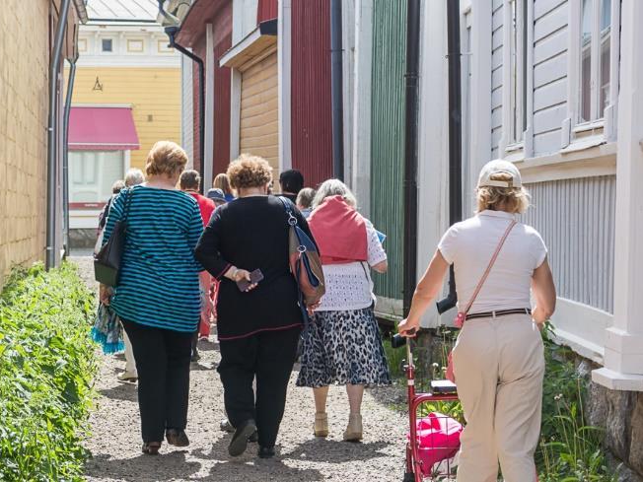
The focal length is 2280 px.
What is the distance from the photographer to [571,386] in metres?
12.0

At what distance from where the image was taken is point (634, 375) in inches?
396

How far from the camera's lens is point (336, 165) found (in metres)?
24.1

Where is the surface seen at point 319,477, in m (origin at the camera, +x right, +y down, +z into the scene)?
(-0.01, 1.29, 12.39)

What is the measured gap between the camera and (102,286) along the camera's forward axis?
13393 mm

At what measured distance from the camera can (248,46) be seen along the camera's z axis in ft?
107

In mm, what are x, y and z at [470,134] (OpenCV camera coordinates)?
(1193, -851, 18233)

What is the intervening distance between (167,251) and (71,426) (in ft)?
6.58

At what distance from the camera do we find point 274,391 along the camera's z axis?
13.1 m

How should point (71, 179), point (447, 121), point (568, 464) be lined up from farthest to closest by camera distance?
point (71, 179)
point (447, 121)
point (568, 464)

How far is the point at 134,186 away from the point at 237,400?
1397 millimetres

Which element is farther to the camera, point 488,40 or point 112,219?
point 488,40

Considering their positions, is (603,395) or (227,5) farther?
(227,5)

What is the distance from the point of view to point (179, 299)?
12.9m

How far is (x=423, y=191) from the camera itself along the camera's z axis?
19.3 m

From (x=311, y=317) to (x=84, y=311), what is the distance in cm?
486

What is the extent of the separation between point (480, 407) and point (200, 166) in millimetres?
36551

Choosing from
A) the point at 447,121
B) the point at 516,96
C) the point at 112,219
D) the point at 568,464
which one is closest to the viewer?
the point at 568,464

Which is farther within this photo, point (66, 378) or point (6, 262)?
point (6, 262)

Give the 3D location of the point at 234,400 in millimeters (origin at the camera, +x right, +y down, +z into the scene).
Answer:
(-496, 908, 12969)

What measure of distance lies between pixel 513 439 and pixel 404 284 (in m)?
10.5

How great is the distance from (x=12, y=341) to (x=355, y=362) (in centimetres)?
482

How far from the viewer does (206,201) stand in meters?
19.5
